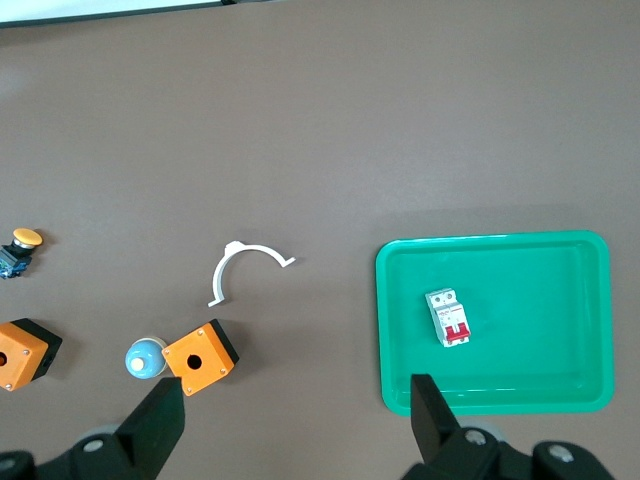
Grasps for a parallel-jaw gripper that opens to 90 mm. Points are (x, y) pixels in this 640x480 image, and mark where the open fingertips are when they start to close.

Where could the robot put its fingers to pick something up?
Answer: [[228, 237], [240, 260]]

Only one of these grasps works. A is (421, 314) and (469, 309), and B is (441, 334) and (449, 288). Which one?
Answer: A

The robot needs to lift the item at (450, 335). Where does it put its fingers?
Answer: [[425, 320], [467, 310]]

